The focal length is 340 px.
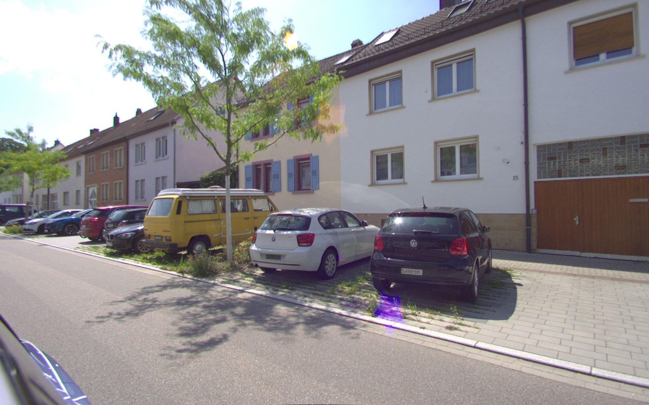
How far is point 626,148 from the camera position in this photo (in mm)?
8748

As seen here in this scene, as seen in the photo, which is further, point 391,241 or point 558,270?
point 558,270

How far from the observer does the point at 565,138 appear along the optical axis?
31.1ft

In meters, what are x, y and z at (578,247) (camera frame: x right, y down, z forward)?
(7.19, 1.26, 9.36)

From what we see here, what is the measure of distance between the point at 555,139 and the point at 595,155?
101 cm

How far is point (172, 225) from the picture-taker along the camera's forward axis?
9.19 meters

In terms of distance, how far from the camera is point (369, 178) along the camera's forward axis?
13.7m

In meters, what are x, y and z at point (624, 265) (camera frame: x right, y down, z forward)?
(7.19, 1.47, 7.95)

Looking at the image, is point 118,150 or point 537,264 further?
point 118,150

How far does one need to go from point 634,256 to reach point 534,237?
2183mm

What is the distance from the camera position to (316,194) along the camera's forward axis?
50.9 ft

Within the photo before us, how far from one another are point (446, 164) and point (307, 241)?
788cm

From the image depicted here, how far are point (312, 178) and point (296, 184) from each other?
1.13 m

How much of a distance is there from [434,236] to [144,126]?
93.4 feet

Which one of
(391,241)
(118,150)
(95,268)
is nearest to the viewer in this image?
(391,241)

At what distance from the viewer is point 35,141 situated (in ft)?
73.7

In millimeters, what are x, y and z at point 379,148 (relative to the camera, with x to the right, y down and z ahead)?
(2390, -2055, 13390)

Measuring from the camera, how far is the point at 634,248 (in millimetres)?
8626

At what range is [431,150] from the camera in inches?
473

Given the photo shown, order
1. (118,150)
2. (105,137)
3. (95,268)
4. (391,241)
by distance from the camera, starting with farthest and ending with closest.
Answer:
(105,137) → (118,150) → (95,268) → (391,241)

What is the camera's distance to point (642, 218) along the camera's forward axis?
8.55 m

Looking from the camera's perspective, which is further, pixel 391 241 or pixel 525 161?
pixel 525 161

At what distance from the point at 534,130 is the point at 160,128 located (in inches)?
924
